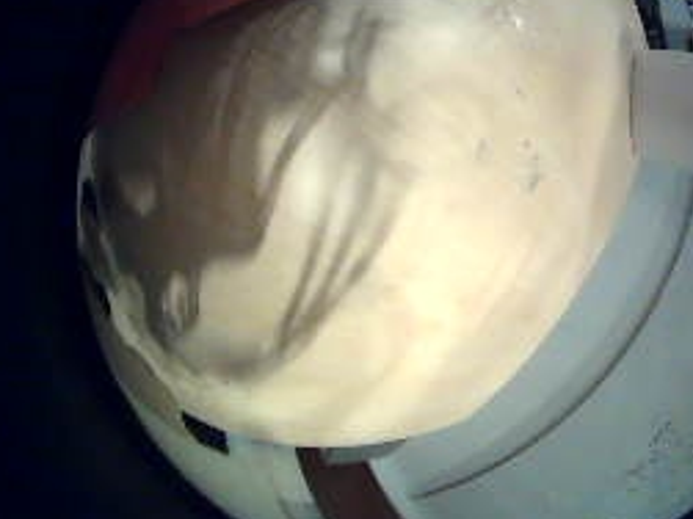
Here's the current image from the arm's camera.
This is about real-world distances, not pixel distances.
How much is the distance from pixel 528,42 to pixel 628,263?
Close to 75.9cm.

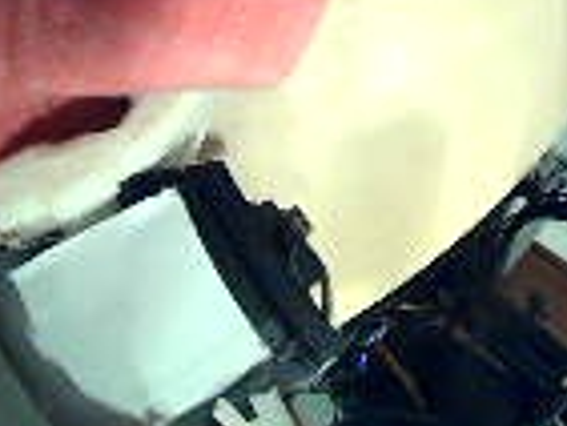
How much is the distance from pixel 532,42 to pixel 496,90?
Close to 3.9cm.

